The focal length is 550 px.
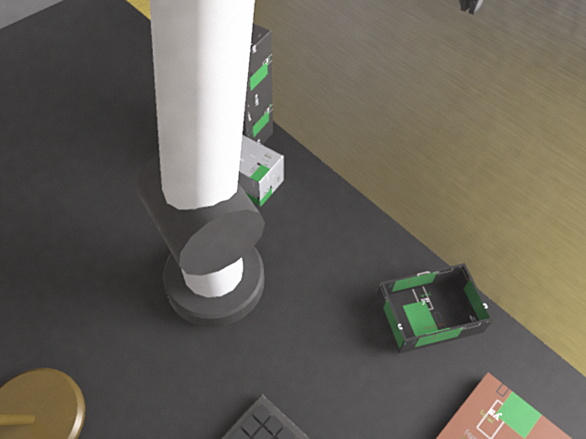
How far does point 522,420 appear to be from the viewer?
2.139 ft

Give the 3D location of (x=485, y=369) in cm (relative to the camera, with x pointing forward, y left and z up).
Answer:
(70.1, -24.3, -19.0)

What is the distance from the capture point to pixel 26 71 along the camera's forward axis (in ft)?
3.281

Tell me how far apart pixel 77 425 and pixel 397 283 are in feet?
1.424

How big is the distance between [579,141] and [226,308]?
1.981ft

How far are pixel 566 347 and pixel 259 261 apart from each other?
78.4 cm

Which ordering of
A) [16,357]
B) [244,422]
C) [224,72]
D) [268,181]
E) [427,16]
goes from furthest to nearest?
[427,16] > [268,181] > [16,357] > [244,422] > [224,72]

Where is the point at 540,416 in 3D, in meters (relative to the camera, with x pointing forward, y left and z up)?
(0.655, -0.290, -0.232)

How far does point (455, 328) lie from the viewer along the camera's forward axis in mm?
687

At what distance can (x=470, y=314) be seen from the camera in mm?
741

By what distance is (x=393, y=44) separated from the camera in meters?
1.051

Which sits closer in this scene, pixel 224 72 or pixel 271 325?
pixel 224 72

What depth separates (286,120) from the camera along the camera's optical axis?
5.016ft

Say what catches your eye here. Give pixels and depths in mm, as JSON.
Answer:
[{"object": "tray", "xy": [433, 307], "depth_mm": 745}]

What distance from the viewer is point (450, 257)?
1308mm

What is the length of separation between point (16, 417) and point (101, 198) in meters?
0.358

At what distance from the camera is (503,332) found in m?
0.730

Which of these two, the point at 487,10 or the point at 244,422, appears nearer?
the point at 244,422
